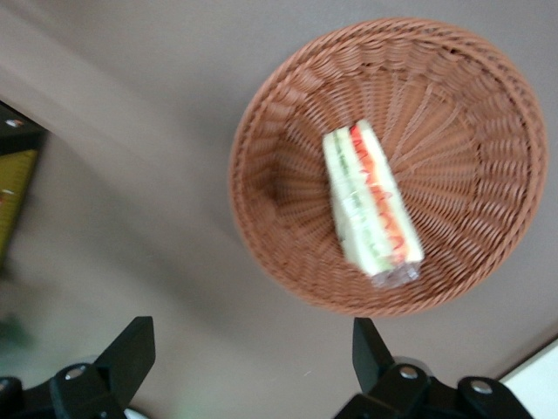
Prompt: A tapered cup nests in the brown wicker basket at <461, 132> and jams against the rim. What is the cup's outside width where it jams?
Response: 274 mm

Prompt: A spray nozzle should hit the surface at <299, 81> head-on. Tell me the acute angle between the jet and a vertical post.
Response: 64 deg

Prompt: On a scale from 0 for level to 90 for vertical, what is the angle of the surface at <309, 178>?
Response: 8 deg

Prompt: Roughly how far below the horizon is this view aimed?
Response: 69 deg

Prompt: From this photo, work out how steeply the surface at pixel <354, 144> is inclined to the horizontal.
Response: 55 deg

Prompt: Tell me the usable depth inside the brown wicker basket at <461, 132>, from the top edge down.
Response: 46 mm

